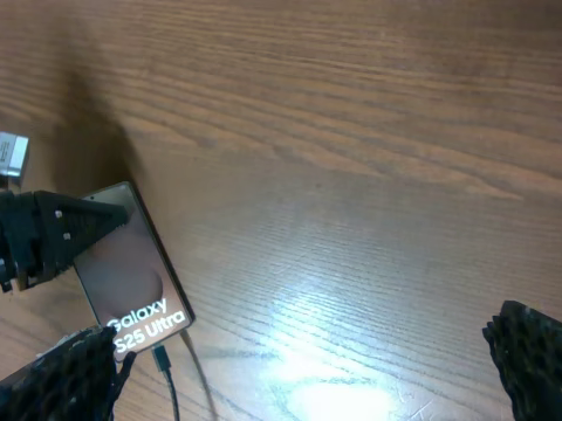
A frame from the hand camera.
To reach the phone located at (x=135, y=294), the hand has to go left.
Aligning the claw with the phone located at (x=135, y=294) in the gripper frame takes 16 cm to the left and 17 cm down.
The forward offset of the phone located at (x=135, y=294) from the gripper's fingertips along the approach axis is 24 cm.
